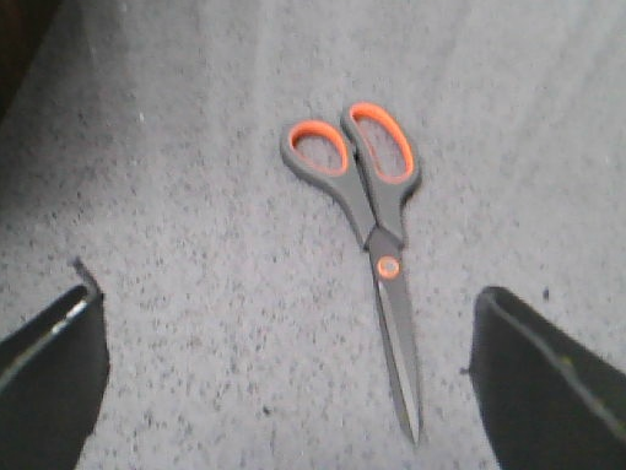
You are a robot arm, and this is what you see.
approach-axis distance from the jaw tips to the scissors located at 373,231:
18 centimeters.
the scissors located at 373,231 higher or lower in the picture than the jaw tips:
Higher.
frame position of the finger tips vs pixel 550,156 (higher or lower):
Lower.
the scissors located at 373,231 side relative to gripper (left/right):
Right.
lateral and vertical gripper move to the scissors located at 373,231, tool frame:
Right: 4 centimeters, down: 7 centimeters.
